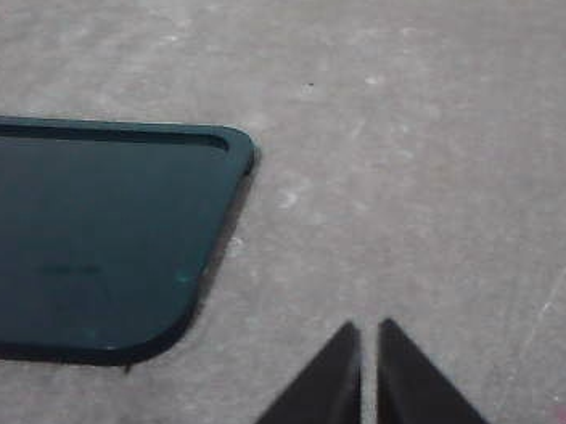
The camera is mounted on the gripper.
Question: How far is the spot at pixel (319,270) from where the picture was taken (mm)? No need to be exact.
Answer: 314 mm

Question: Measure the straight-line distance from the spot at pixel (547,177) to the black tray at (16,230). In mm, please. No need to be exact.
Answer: 255 mm

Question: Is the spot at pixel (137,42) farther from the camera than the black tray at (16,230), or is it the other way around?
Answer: the spot at pixel (137,42)

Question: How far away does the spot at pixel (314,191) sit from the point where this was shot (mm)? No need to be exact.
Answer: 360 mm

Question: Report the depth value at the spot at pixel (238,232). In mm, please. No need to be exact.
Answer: 339 mm

